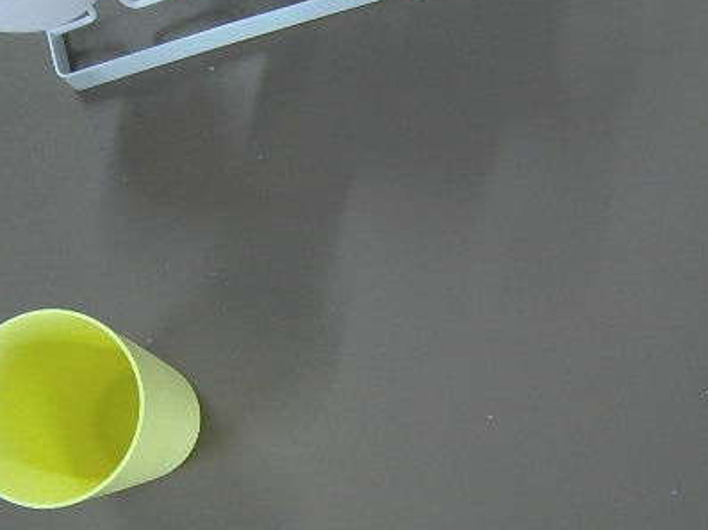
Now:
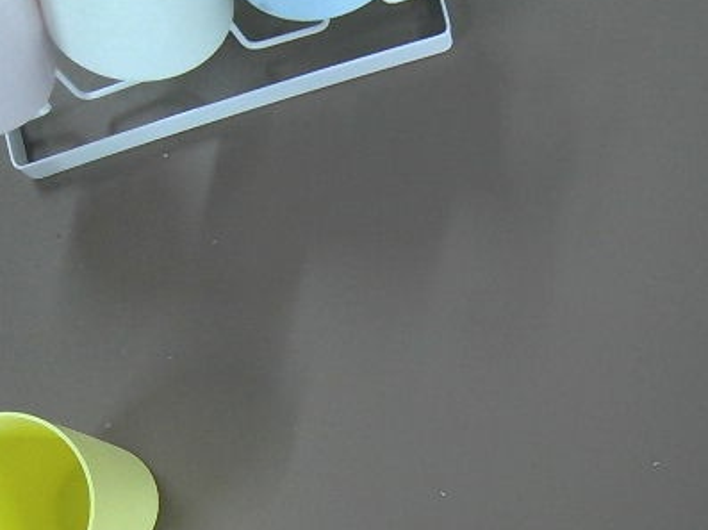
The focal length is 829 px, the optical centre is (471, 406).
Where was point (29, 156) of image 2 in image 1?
[72, 65]
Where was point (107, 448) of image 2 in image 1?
[153, 359]
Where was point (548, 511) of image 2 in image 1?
[595, 436]
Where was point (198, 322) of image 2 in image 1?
[243, 238]
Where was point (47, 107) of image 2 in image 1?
[92, 15]
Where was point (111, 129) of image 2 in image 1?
[156, 40]
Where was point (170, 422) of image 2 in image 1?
[212, 338]
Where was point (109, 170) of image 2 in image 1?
[154, 82]
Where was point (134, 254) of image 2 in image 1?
[178, 168]
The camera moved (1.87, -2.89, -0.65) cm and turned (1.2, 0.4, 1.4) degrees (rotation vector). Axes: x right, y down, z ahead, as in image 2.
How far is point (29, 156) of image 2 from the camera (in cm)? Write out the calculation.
In image 1: (72, 65)
Lens distortion: small
Without the rotation = (72, 65) rotated by (-1.2, -0.4, -1.4) degrees = (60, 94)
Disparity in y = 94 - 156 = -62 px
Pixels from centre = 94 - 406 = -312 px
Depth = (focal length * move down - pixels from centre * move ahead) / disparity = (829 * (-2.89) - (-312) * (-0.65)) / (-62) = (-2395.81 - 202.8) / (-62) = -2598.61 / (-62) = 41.9 cm
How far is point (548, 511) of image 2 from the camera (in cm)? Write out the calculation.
In image 1: (595, 436)
Lens distortion: small
Without the rotation = (595, 436) rotated by (-1.2, -0.4, -1.4) degrees = (590, 450)
Disparity in y = 450 - 511 = -61 px
Pixels from centre = 450 - 406 = 44 px
Depth = (focal length * move down - pixels from centre * move ahead) / disparity = (829 * (-2.89) - 44 * (-0.65)) / (-61) = (-2395.81 - (-28.6)) / (-61) = -2367.21 / (-61) = 38.8 cm
